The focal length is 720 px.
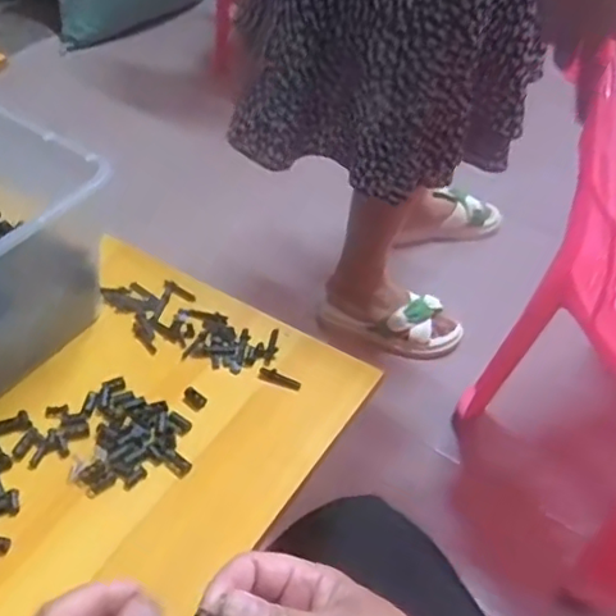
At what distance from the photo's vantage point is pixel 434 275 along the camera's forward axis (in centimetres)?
146.3

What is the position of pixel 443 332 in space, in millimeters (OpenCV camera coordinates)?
(230, 45, 1238)

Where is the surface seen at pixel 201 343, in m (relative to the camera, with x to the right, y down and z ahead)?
(-0.088, 0.031, 0.588)

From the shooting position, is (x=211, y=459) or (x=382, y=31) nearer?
(x=211, y=459)

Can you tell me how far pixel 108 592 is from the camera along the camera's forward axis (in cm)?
30.4

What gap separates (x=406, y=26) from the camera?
0.76 m

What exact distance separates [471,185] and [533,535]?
66.9 centimetres

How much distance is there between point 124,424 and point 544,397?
778 millimetres

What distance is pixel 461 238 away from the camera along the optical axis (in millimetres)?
1432

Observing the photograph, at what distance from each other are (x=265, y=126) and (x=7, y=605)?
0.60 m

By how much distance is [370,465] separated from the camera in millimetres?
1053

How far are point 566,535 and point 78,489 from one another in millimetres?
771

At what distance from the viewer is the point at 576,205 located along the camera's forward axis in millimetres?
864

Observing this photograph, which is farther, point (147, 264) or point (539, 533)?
point (539, 533)

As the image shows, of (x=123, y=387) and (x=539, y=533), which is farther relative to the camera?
(x=539, y=533)

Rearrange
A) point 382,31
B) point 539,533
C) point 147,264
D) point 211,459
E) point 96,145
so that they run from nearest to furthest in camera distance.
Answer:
point 211,459 → point 147,264 → point 382,31 → point 539,533 → point 96,145

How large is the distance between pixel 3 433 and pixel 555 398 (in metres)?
0.86

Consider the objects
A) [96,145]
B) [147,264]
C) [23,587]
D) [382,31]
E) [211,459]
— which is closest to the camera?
[23,587]

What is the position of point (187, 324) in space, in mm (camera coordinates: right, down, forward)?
(-102, 15, 601)

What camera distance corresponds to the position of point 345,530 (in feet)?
1.73

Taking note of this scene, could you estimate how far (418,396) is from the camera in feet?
3.73

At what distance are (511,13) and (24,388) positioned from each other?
62.5 cm

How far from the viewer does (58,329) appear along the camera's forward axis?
0.57m
